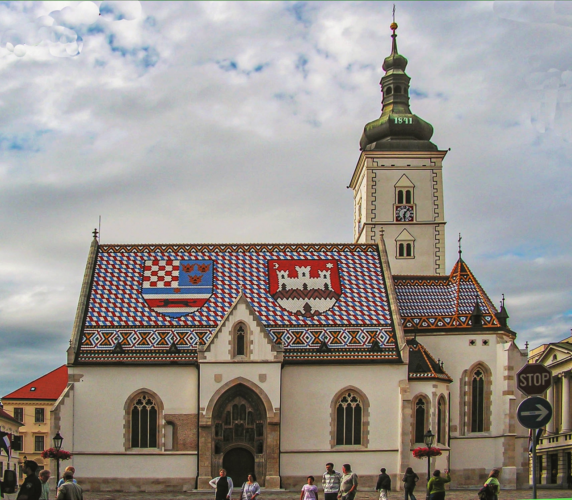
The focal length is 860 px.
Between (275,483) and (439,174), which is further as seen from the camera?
(439,174)

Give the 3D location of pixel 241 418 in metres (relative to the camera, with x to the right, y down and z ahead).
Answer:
(-2.30, 8.70, 44.47)

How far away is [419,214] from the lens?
207 ft

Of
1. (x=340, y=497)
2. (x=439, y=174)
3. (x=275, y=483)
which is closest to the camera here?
(x=340, y=497)

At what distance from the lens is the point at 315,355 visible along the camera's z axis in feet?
150

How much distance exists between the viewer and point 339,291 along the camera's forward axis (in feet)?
161

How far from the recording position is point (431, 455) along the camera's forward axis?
41.0m

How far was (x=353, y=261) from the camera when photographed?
51375 mm

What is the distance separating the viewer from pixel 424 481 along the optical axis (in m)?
44.3

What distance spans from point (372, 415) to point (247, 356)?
23.7 ft

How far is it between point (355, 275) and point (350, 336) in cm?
493

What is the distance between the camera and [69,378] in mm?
45000

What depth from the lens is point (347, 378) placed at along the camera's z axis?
1788 inches

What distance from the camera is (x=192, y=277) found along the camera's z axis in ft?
163

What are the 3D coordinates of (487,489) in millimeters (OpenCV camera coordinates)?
(5417, 6419, 23125)

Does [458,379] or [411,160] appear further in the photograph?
[411,160]

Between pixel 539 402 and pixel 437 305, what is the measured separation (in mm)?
35020

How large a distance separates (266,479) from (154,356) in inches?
339

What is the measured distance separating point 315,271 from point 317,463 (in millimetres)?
11357

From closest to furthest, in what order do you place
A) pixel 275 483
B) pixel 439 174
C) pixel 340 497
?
pixel 340 497 → pixel 275 483 → pixel 439 174

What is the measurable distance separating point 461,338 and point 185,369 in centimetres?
1573

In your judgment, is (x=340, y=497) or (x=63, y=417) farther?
(x=63, y=417)

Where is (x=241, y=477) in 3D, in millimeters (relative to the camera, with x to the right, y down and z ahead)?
(-2281, 11669, 44188)
